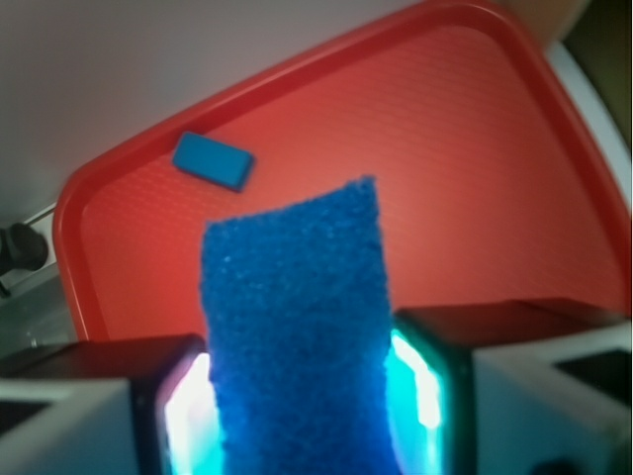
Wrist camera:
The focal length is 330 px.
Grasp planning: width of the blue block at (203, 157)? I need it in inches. 1.2 inches
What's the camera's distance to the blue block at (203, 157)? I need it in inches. 9.8 inches
